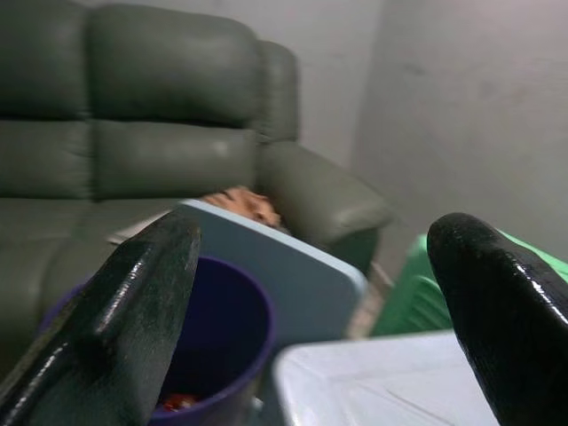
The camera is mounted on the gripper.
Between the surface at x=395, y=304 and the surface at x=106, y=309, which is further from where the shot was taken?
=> The surface at x=395, y=304 lies farther out.
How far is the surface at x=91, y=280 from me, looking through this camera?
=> About 6.5 cm.
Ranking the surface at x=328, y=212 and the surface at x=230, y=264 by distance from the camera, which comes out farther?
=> The surface at x=328, y=212, I'd say.
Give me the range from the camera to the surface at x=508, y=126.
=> About 89.5 cm.
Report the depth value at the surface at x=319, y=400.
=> Its depth is about 18.7 cm.
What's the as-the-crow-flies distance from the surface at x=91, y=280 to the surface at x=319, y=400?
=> About 15.9 cm, straight-line.
